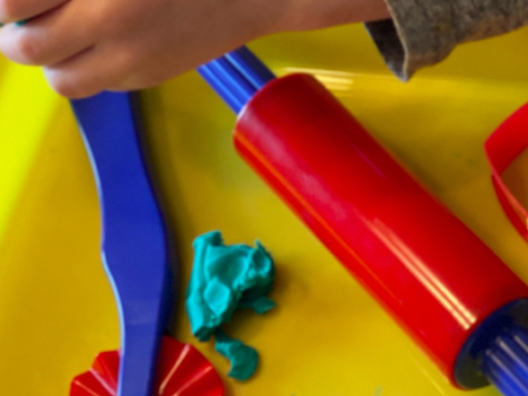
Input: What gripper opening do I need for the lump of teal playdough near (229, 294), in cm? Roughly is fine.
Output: 3 cm
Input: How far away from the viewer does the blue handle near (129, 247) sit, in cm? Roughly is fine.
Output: 45 cm
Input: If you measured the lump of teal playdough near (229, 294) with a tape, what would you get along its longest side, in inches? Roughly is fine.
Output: 2 in
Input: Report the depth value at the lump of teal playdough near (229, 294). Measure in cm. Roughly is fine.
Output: 43 cm
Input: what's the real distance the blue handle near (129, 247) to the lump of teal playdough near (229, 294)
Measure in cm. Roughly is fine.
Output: 4 cm
